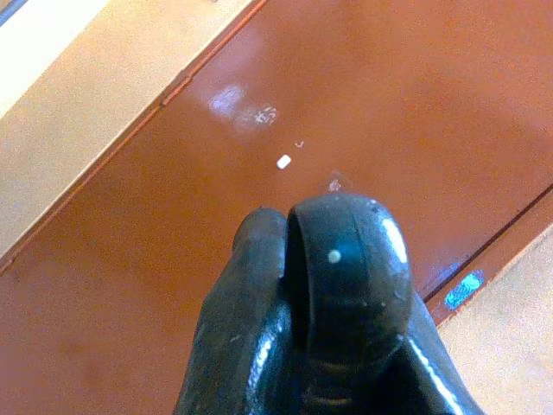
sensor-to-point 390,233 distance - 66 millimeters
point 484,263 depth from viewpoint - 663 millimeters
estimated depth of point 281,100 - 869 millimeters
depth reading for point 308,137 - 835 millimeters
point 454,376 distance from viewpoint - 58 millimeters
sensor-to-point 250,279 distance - 64 millimeters
